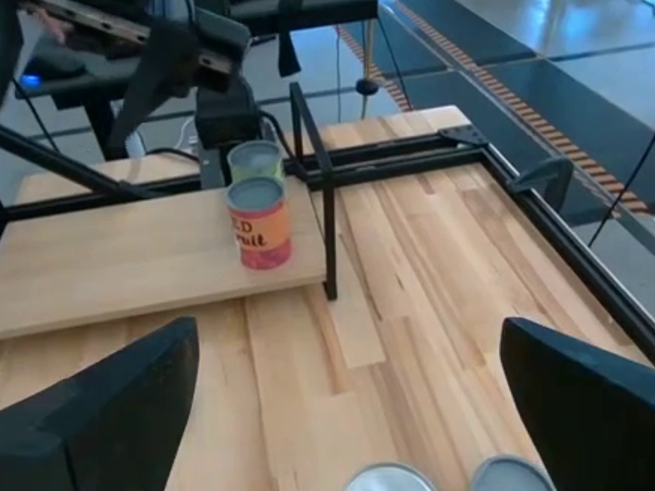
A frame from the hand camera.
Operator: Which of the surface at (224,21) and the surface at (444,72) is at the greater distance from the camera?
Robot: the surface at (444,72)
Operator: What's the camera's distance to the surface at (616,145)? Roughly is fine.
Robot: approx. 8ft
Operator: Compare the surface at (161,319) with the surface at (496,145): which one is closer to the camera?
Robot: the surface at (161,319)
